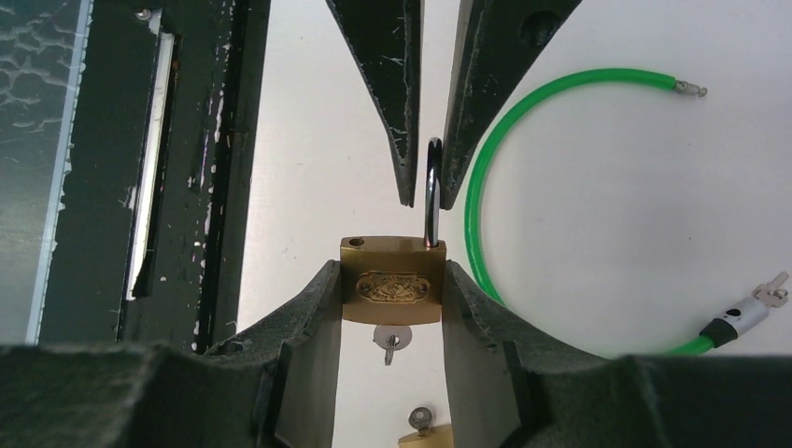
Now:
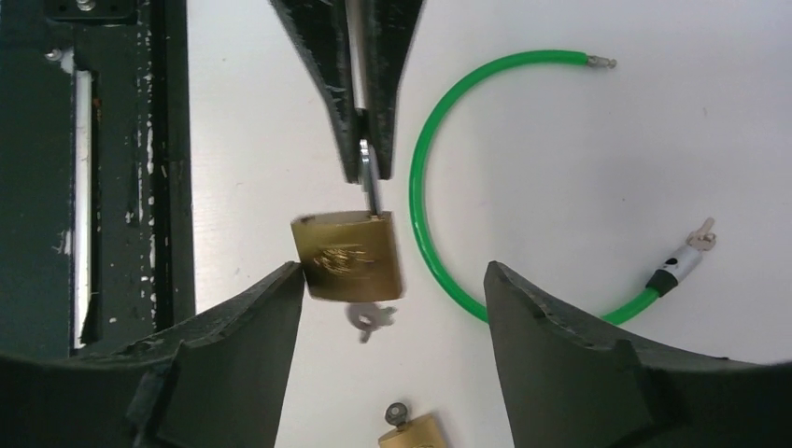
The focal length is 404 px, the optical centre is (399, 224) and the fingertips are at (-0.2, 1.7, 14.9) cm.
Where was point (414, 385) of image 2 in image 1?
[440, 392]
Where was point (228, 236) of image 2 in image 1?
[281, 215]
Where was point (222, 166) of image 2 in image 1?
[285, 145]
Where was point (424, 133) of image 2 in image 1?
[489, 142]
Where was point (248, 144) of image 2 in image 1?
[313, 126]
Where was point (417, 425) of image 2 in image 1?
[440, 433]
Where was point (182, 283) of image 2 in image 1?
[230, 253]
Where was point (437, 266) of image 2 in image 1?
[483, 278]
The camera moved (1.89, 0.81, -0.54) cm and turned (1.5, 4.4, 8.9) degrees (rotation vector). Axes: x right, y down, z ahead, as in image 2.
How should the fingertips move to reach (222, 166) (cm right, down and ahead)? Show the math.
Same point in image 1: (285, 145)
Lens distortion: small
Without the rotation = (285, 145) rotated by (-1.5, -4.4, -8.9) degrees = (241, 175)
Disparity in x = 241 - 222 = 19 px
Pixels from centre = 241 - 399 = -158 px
Depth = (focal length · move right - pixels from centre · move ahead) / disparity = (404 · 1.89 - (-158) · (-0.54)) / 19 = (763.56 - 85.32) / 19 = 678.24 / 19 = 35.7 cm
Right of the camera = (x - centre x) · depth / focal length = (222 - 399) · 35.7 / 404 = -15.6 cm
Down from the camera = (y - centre y) · depth / focal length = (166 - 224) · 35.7 / 404 = -5.1 cm
Offset = (right, down, depth) - fingertips = (-15.6, -5.1, 35.7) - (-0.2, 1.7, 14.9) = (-15.4, -6.8, 20.8) cm
If I closed now, would that point be between the fingertips? no
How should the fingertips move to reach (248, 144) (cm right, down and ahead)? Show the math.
Same point in image 1: (313, 126)
Lens distortion: small
Without the rotation = (313, 126) rotated by (-1.5, -4.4, -8.9) degrees = (267, 152)
Disparity in x = 267 - 248 = 19 px
Pixels from centre = 267 - 399 = -132 px
Depth = (focal length · move right - pixels from centre · move ahead) / disparity = (404 · 1.89 - (-132) · (-0.54)) / 19 = (763.56 - 71.28) / 19 = 692.28 / 19 = 36.4 cm
Right of the camera = (x - centre x) · depth / focal length = (248 - 399) · 36.4 / 404 = -13.6 cm
Down from the camera = (y - centre y) · depth / focal length = (144 - 224) · 36.4 / 404 = -7.2 cm
Offset = (right, down, depth) - fingertips = (-13.6, -7.2, 36.4) - (-0.2, 1.7, 14.9) = (-13.4, -8.9, 21.5) cm
If I closed now, would that point be between the fingertips? no
